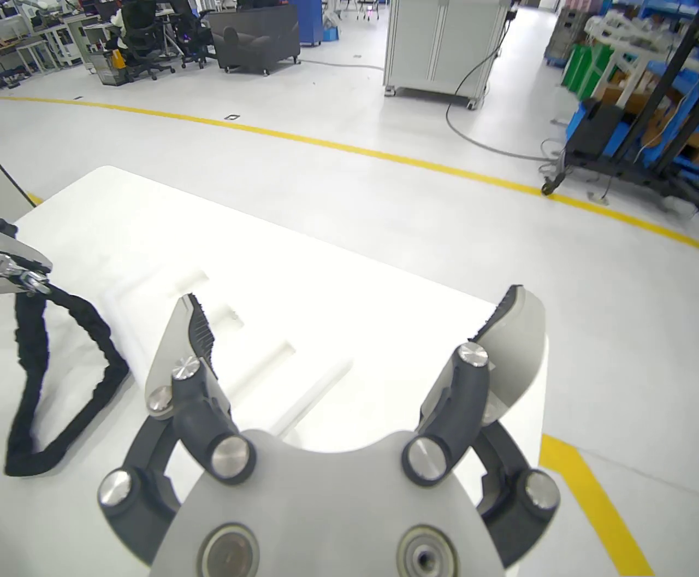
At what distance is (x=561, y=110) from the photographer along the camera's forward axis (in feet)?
7.811

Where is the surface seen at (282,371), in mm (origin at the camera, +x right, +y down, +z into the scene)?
(-65, 101, 295)

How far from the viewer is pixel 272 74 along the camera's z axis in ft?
10.605

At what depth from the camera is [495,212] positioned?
1415mm

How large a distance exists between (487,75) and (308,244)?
276.0cm

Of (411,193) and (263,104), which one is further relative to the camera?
(263,104)

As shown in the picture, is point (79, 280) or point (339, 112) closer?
point (79, 280)

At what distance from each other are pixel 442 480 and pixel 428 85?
10.013ft

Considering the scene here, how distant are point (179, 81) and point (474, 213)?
13.684 feet

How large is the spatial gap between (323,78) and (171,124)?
1768 mm

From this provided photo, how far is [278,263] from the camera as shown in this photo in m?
0.401

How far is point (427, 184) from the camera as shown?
5.209 feet

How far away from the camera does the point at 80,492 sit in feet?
0.825

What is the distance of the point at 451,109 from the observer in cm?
233.2

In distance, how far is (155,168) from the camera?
188.9cm

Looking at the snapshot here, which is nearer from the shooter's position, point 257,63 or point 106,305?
point 106,305

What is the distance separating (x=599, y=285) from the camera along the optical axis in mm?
1100

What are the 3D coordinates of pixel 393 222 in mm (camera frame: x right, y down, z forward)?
(284, -315, 1385)

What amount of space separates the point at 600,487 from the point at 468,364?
1092 mm

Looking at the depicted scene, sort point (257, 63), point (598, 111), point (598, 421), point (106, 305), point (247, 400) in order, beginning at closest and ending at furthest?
point (247, 400)
point (106, 305)
point (598, 421)
point (598, 111)
point (257, 63)

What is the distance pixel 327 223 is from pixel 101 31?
512.4 cm

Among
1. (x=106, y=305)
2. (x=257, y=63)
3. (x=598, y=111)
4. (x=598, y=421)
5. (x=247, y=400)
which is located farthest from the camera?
(x=257, y=63)

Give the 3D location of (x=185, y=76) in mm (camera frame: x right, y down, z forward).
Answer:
(-2145, -2896, 3472)
